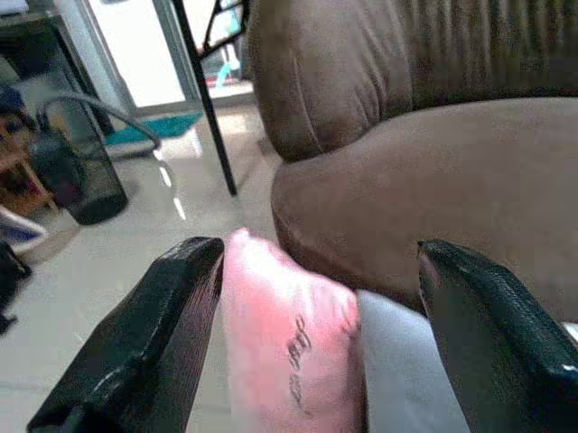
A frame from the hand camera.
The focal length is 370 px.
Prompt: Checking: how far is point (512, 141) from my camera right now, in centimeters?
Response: 49.4 centimeters

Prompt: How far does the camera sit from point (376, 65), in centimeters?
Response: 65.0 centimeters

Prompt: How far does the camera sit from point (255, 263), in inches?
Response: 18.4 inches

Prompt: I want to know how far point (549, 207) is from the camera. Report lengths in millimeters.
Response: 380 millimeters

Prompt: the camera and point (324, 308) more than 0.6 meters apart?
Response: no

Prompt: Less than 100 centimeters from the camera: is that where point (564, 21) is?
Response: yes

